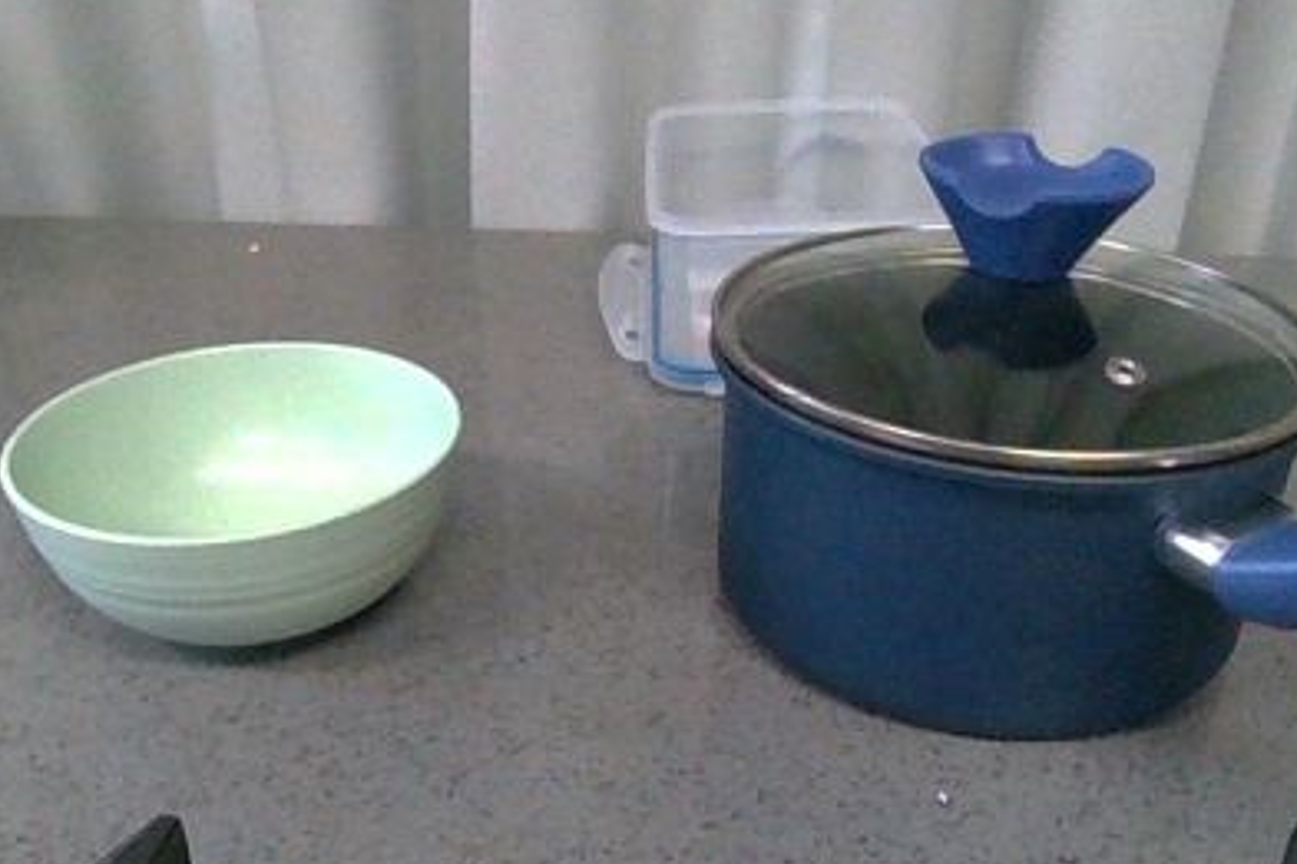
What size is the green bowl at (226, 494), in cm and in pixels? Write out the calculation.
Actual size ≈ 12.0 cm
Opposite edges: (4, 493), (445, 493)
Apparent size = 445 − 4 = 441 px
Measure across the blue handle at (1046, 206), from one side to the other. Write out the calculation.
Actual size ≈ 4.7 cm
Opposite edges: (944, 206), (1129, 206)
Apparent size = 1129 − 944 = 185 px
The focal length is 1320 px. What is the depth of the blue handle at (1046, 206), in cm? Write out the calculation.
Distance from the camera = focal length × actual size / apparent size = 1320 × 4.7 / 185 = 33.5 cm
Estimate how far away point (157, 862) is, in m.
0.092
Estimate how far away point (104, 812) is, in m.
0.330
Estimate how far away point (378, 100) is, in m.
0.730
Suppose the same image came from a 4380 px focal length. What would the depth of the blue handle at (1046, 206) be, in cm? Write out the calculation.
Distance from the camera = focal length × actual size / apparent size = 4380 × 4.7 / 185 = 111.3 cm
